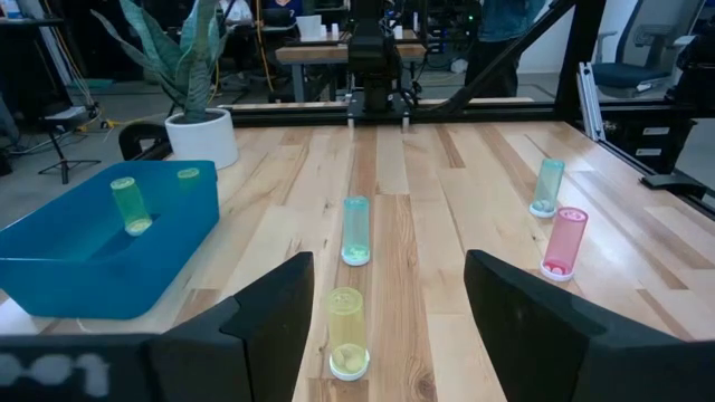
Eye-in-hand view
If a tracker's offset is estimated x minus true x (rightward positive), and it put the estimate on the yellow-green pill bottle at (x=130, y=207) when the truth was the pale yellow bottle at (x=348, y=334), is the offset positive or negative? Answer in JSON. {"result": "negative"}
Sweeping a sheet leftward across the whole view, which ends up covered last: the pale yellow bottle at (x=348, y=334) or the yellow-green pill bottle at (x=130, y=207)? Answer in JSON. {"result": "the yellow-green pill bottle"}
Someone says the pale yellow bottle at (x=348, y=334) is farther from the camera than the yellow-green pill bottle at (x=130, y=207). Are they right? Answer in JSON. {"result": "no"}
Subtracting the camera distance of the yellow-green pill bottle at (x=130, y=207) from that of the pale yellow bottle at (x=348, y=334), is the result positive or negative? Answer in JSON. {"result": "negative"}
